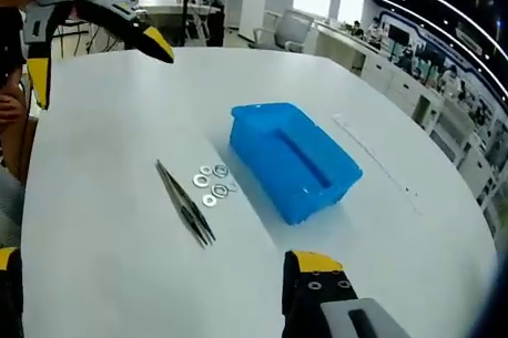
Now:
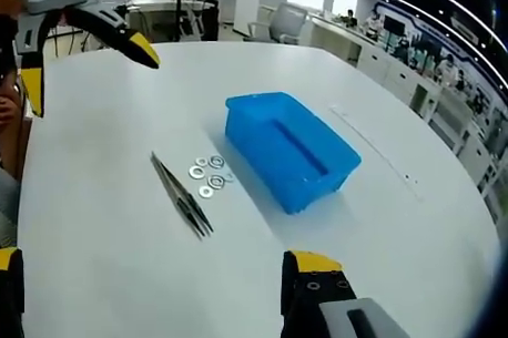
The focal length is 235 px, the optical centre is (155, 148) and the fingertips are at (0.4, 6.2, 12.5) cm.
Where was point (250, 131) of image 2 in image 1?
[254, 141]
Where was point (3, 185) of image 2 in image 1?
[6, 185]
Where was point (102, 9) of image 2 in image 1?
[114, 3]
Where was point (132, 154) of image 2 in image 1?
[136, 159]
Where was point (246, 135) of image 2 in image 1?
[250, 145]
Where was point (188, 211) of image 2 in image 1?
[191, 220]
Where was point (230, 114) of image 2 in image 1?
[235, 123]
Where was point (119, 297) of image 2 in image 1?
[121, 300]
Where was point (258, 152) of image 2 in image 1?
[262, 163]
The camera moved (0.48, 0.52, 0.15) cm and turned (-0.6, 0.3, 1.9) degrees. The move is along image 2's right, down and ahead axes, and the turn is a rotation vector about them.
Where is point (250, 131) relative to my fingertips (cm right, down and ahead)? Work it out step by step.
Match in image 1: (254, 141)
Lens distortion: small
Corrected for the turn = (254, 141) rotated by (0.6, -0.3, -1.9) degrees = (252, 135)
Disparity in y = 135 - 131 = 4 px, too small to triangulate
Depth ≈ 26.0 cm
Right of the camera ≈ 11.1 cm
Down from the camera ≈ -2.0 cm
From the fingertips = (right, down, depth) - fingertips = (11.1, -2.0, 26.0) - (0.4, 6.2, 12.5) = (10.7, -8.2, 13.5) cm
Is that point where the fingertips would close? no
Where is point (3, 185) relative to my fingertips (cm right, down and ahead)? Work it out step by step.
Match in image 1: (6, 185)
Lens distortion: too large to triangulate
Depth ≈ 22.7 cm
Right of the camera ≈ -17.5 cm
Down from the camera ≈ 4.3 cm
From the fingertips = (right, down, depth) - fingertips = (-17.5, 4.3, 22.7) - (0.4, 6.2, 12.5) = (-17.9, -1.9, 10.2) cm
Is that point where the fingertips would close? no
